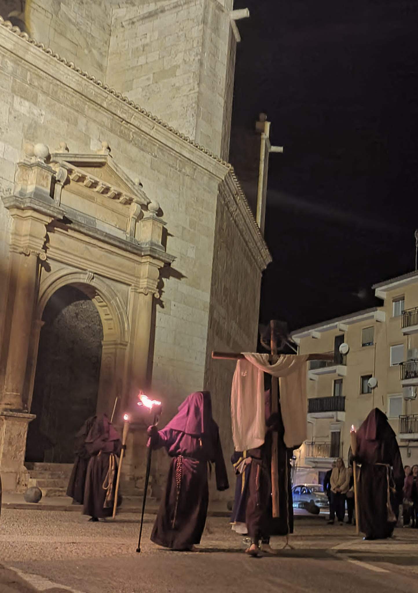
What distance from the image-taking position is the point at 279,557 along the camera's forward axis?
651cm

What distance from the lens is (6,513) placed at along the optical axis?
923 cm

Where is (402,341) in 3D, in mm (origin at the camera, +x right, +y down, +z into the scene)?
(8762, 2038, 32125)

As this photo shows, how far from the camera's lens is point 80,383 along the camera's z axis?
1519 centimetres

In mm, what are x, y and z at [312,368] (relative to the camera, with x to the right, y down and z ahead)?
(5479, 3808, 37562)

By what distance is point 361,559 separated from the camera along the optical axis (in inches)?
265

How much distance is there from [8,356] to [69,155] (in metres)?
3.82

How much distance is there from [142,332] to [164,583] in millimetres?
9529

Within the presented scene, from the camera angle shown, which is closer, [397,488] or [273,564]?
[273,564]

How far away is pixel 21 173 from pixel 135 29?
302 inches

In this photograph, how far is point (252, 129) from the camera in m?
25.1

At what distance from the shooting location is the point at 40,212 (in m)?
12.2

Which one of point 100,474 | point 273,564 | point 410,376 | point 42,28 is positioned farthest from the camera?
point 410,376

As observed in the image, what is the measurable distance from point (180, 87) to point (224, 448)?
907 centimetres

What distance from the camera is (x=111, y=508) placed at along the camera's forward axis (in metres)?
9.64

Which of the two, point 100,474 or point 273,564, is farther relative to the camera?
point 100,474

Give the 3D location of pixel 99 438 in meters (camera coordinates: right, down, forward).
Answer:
(-1.54, 1.99, 9.96)

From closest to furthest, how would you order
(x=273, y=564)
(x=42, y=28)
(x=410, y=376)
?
(x=273, y=564), (x=42, y=28), (x=410, y=376)

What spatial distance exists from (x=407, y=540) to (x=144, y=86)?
41.3 feet

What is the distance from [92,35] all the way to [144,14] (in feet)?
4.70

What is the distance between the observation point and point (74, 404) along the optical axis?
594 inches

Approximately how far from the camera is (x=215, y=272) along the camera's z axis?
16500 mm

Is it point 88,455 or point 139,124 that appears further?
point 139,124
